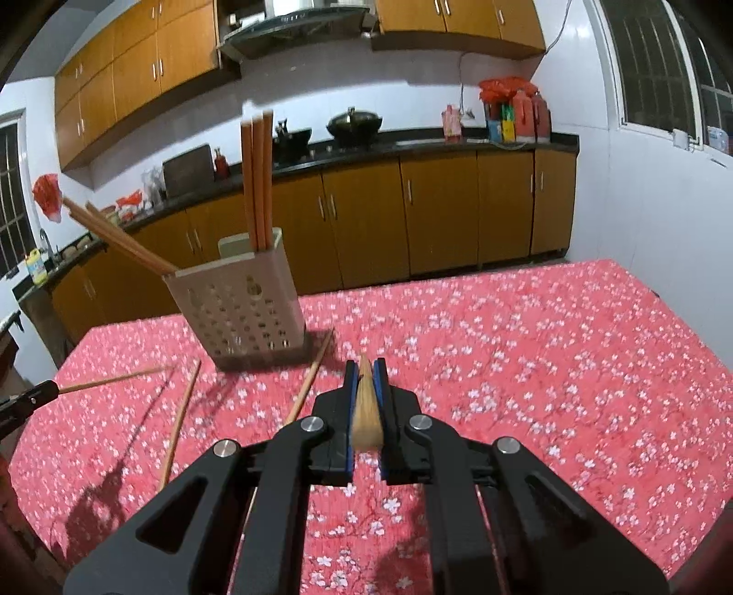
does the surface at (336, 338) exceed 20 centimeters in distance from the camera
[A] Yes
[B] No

[A] Yes

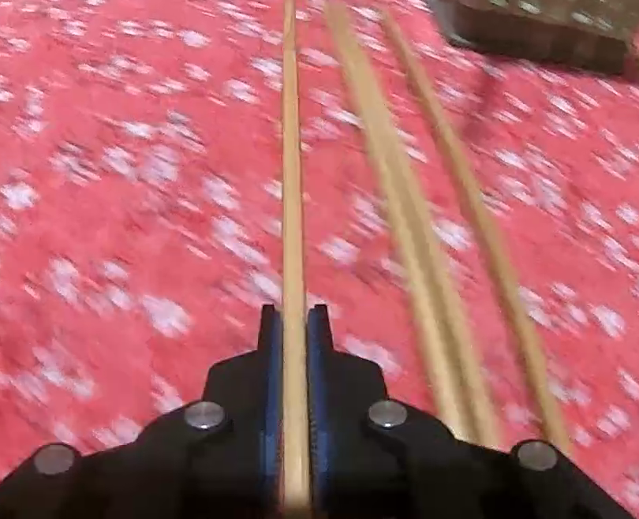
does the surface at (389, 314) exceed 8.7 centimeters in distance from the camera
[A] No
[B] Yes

[B] Yes

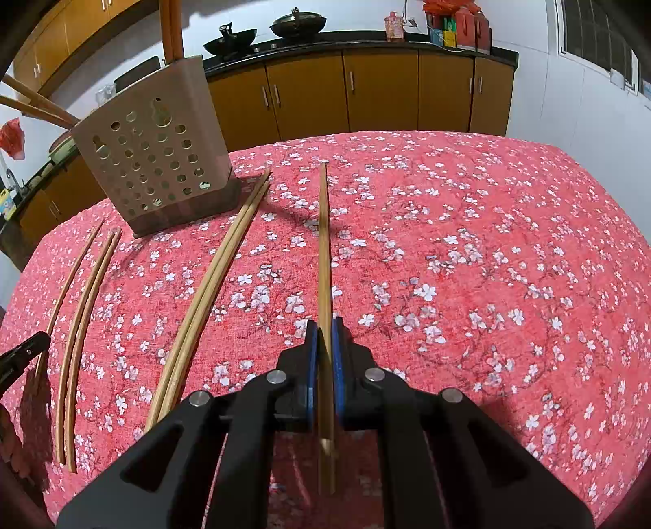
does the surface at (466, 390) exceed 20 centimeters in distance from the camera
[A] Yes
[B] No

[B] No

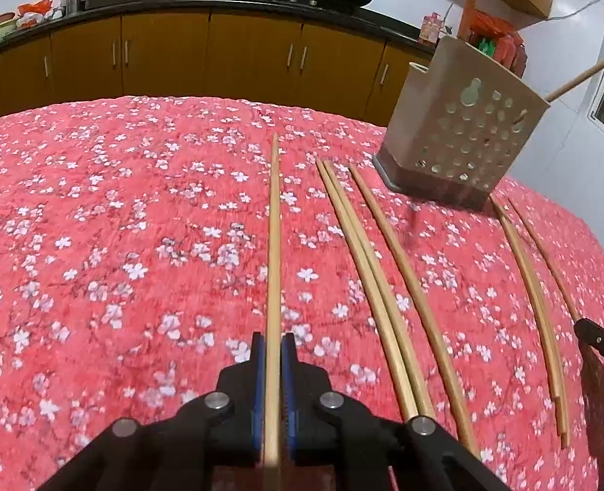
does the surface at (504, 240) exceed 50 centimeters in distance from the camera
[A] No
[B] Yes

[A] No

